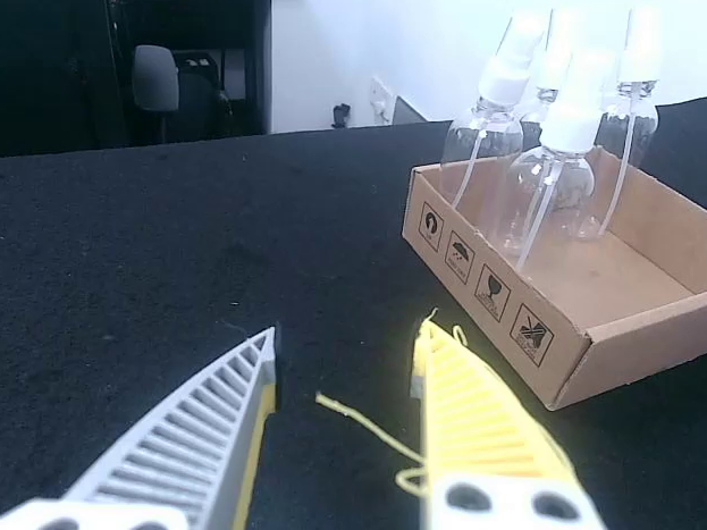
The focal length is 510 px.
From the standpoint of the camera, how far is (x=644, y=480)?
0.226 meters

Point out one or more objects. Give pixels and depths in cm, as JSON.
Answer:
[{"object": "box", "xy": [522, 318], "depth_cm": 24.4}]

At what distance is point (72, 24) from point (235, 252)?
1.470ft

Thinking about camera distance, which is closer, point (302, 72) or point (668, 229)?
point (668, 229)

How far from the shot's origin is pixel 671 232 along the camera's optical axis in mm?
327

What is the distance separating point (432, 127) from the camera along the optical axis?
19.47 inches

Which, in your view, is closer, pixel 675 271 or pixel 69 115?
pixel 675 271

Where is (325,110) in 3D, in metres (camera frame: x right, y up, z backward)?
(-0.096, 0.520, -1.731)

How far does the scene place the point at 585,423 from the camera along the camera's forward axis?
0.807 ft

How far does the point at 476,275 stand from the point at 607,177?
5.42 inches

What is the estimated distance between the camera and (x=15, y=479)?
200 mm

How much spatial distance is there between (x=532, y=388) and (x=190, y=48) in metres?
1.441

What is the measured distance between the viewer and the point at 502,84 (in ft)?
0.838

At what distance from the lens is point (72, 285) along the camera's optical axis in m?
0.287

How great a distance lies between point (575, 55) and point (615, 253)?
16.9cm

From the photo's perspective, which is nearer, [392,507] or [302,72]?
[392,507]

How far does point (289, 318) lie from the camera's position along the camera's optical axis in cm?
28.3

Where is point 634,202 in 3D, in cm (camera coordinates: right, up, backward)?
(18.2, 4.0, -34.1)
